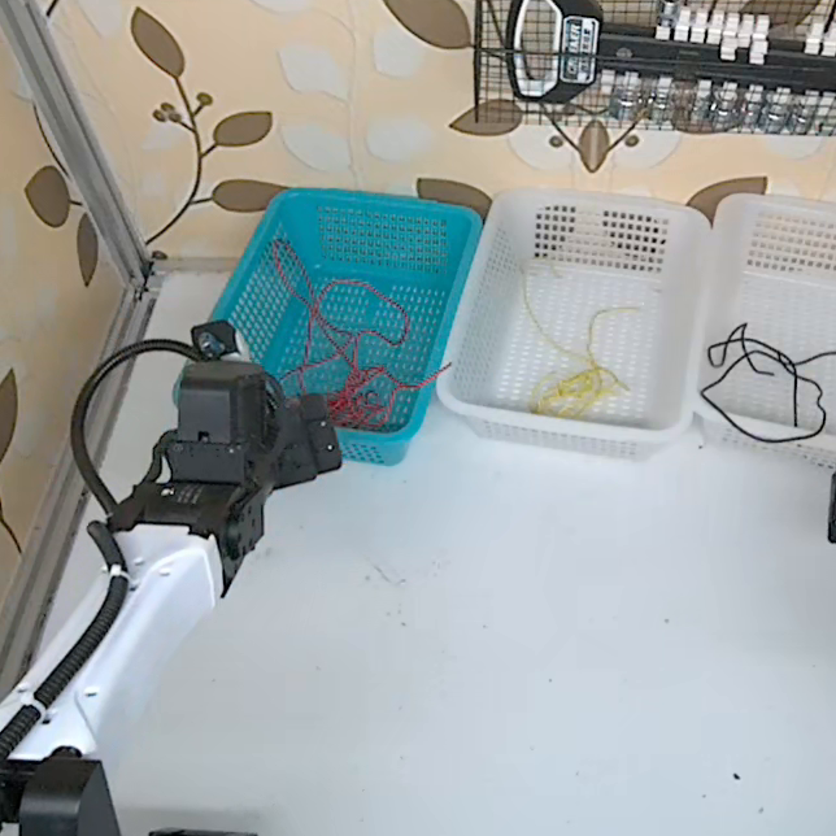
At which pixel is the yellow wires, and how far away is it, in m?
(587, 387), 1.084 m
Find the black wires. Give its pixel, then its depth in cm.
(797, 364), 110.3 cm
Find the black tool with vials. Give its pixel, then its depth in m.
(702, 66), 0.838 m
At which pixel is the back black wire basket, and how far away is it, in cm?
(656, 18), 82.0 cm
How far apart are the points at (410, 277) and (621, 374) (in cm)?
29.8
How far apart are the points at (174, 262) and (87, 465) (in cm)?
60.6
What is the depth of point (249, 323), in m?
1.09
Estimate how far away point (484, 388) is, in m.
1.09
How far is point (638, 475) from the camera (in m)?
1.03
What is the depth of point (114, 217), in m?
1.19
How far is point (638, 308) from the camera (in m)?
1.18
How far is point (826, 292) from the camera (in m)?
1.18
